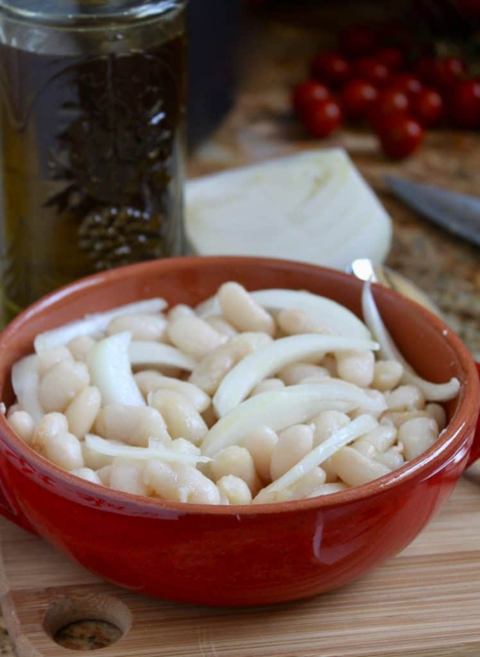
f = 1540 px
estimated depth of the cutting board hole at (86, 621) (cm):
45
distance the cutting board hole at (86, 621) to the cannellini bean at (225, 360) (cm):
9
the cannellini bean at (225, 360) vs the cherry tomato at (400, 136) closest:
cannellini bean
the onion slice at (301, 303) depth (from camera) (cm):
52
